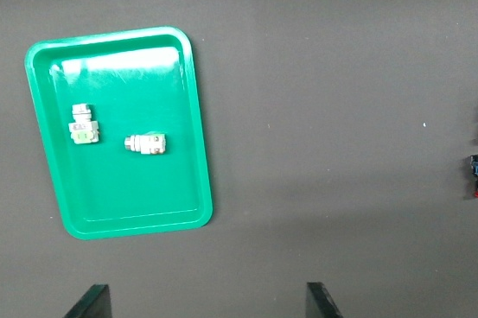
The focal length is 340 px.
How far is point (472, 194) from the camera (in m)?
0.602
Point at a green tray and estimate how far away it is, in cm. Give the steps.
Position in the image: (135, 76)
Endpoints: (105, 35), (132, 234)
Size in the image = √((132 - 105)² + (234 - 35)²) = 201 px
True size ≈ 33.1 cm
Depth = focal length × true size / size in the image = 340 × 33.1 / 201 = 56.0 cm
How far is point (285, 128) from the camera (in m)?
0.574
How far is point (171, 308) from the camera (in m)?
0.658
